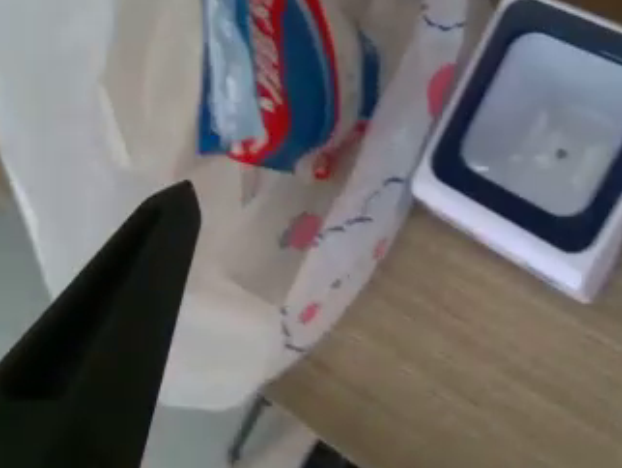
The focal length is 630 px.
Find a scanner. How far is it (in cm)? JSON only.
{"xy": [561, 140], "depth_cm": 25.9}
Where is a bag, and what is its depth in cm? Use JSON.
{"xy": [107, 178], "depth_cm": 29.5}
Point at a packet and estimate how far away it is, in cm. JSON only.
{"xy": [261, 33], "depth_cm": 27.7}
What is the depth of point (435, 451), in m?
0.318
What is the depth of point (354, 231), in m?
0.299
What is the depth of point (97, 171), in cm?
29.2
